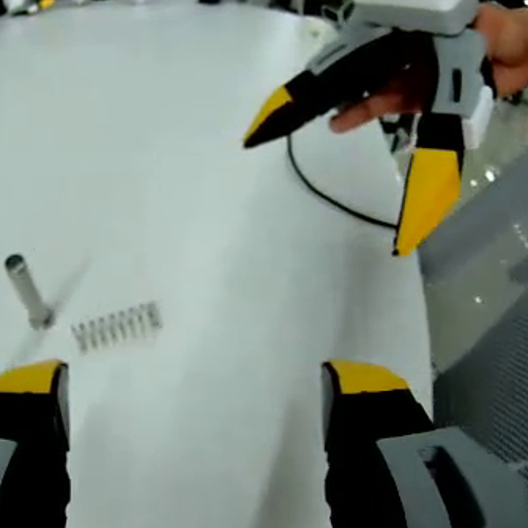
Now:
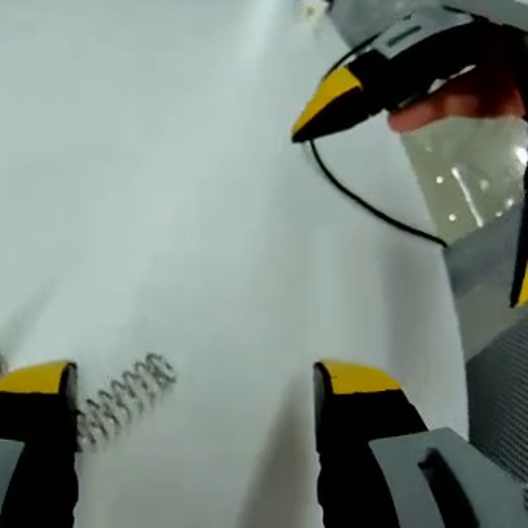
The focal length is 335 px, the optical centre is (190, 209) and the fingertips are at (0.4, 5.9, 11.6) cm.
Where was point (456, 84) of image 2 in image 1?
[386, 86]
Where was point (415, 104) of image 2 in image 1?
[349, 109]
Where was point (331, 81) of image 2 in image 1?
[273, 98]
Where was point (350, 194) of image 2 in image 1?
[324, 197]
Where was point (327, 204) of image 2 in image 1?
[303, 207]
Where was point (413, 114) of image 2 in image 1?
[349, 117]
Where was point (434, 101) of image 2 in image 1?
[365, 104]
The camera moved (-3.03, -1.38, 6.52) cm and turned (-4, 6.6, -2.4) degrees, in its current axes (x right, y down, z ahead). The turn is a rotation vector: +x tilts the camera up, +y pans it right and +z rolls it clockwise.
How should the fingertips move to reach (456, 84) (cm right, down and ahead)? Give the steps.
Match in image 1: (386, 86)
Lens distortion: too large to triangulate
Depth by eye ≈ 13.2 cm
Right of the camera ≈ 14.7 cm
Down from the camera ≈ -6.9 cm
Offset = (right, down, depth) - fingertips = (14.7, -6.9, 13.2) - (0.4, 5.9, 11.6) = (14.3, -12.8, 1.6) cm
Between the fingers? no
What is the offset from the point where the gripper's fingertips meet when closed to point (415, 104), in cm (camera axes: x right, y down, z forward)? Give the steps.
Match in image 1: (349, 109)
Lens distortion: too large to triangulate
Depth by eye ≈ 15.1 cm
Right of the camera ≈ 12.7 cm
Down from the camera ≈ -5.9 cm
Offset = (right, down, depth) - fingertips = (12.7, -5.9, 15.1) - (0.4, 5.9, 11.6) = (12.3, -11.8, 3.5) cm
Between the fingers? no
